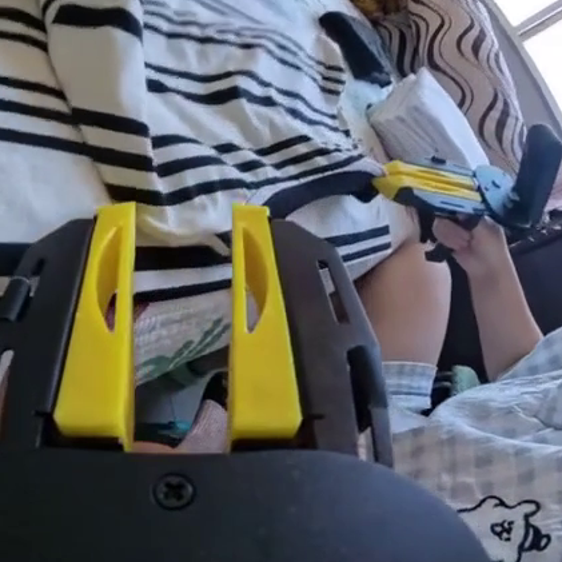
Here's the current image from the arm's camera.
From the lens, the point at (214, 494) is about 5.3 cm away.
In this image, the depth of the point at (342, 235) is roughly 44.1 cm.
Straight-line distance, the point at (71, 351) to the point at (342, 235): 39.4 cm.
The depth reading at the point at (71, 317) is 7.5 cm.
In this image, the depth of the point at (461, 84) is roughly 124.2 cm.
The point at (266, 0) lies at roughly 52.6 cm from the camera.
